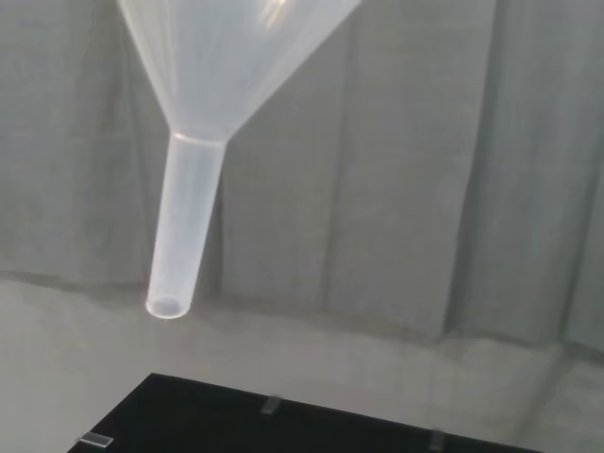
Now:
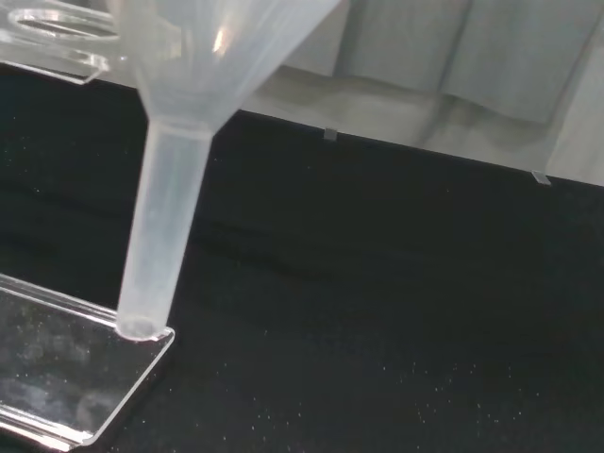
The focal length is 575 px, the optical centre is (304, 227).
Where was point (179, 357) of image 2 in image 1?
out of view
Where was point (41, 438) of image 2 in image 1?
out of view
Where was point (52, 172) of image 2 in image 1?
out of view
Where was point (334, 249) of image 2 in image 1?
out of view
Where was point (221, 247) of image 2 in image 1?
out of view
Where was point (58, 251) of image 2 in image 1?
out of view
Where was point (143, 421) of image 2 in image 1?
out of view
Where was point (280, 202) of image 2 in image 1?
out of view
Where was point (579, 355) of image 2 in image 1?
out of view
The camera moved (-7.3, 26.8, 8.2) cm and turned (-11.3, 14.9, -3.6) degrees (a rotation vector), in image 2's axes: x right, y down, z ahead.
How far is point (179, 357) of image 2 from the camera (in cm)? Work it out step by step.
In image 1: out of view, so can't triangulate
Depth ≈ 35.5 cm
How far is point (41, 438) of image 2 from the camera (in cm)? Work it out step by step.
In image 1: out of view, so can't triangulate
Depth ≈ 28.2 cm
